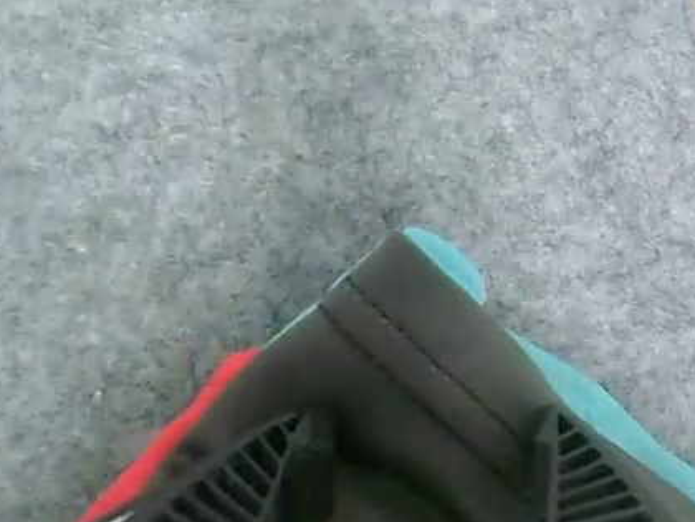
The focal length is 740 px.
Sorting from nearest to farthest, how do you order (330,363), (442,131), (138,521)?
(138,521) → (330,363) → (442,131)

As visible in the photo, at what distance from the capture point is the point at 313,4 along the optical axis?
7.37 inches

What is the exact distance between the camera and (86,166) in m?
0.16

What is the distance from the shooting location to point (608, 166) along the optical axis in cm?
20.6

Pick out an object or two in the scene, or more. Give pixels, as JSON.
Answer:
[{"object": "teal cloth shirt", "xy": [623, 421]}, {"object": "red cloth shirt", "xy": [167, 441]}, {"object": "black cloth shirt", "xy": [411, 327]}]

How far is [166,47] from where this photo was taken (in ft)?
0.56

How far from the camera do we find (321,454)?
0.11 meters

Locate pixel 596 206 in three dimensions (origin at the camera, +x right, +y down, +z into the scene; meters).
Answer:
(0.068, -0.015, 0.201)

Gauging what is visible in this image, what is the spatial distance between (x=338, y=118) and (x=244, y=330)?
5.7 centimetres

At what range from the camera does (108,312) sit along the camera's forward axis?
0.496ft

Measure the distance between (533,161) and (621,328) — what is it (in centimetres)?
5.0

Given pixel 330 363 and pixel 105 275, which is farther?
pixel 105 275

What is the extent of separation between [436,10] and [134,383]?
0.12 metres

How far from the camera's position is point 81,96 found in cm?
16.1

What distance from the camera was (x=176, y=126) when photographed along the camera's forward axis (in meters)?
0.17

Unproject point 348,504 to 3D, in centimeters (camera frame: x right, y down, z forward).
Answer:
(0.0, 4.0, 12.1)

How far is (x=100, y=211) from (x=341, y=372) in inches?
2.62

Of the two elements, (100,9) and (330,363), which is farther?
(100,9)
